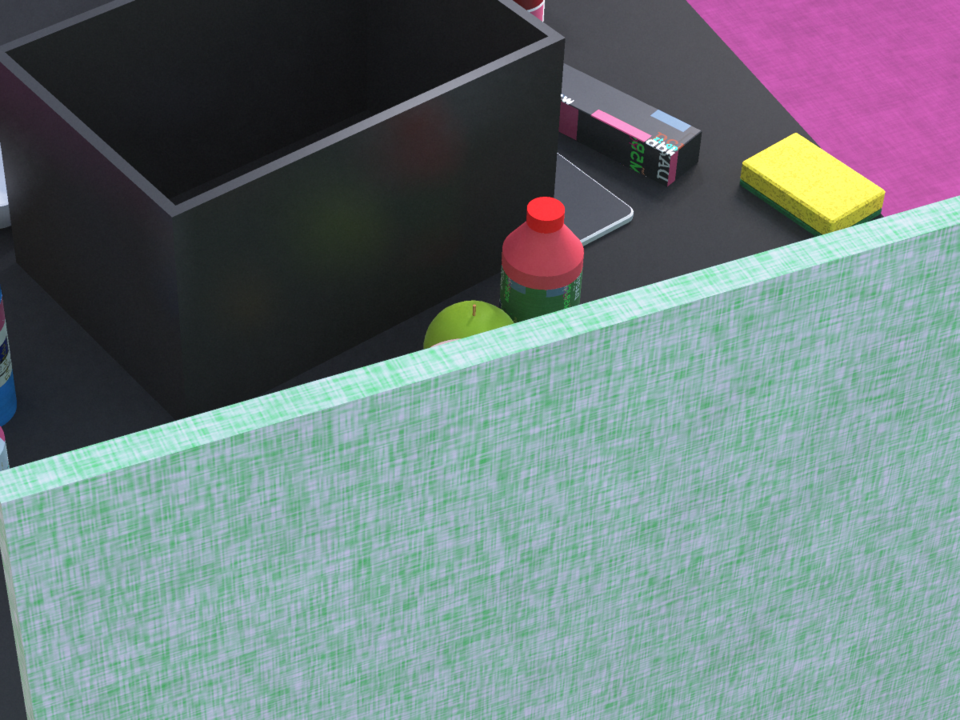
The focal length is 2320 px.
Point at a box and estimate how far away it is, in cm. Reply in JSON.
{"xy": [626, 128], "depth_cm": 208.9}
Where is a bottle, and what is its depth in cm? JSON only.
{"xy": [541, 264], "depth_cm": 184.1}
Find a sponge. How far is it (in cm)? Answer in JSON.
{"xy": [811, 186], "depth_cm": 205.3}
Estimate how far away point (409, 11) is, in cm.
202.4
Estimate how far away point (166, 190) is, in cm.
203.8
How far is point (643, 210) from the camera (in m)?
2.062
